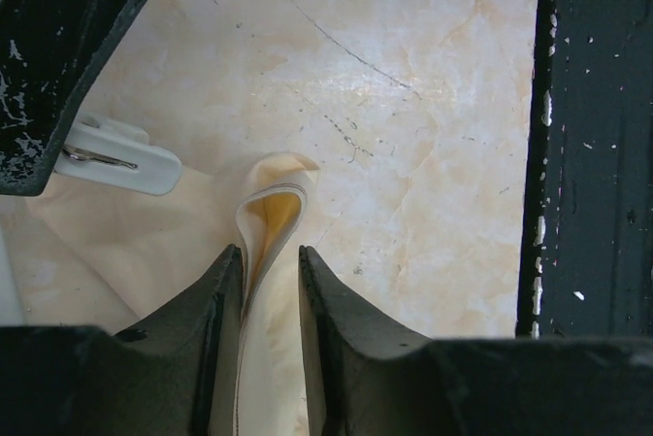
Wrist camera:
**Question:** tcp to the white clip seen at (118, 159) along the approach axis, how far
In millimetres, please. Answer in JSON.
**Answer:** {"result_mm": 5}

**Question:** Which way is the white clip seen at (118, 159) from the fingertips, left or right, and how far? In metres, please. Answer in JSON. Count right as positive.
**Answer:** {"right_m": -0.043}

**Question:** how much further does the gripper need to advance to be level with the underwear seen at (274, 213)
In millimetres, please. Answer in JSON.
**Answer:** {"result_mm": 30}

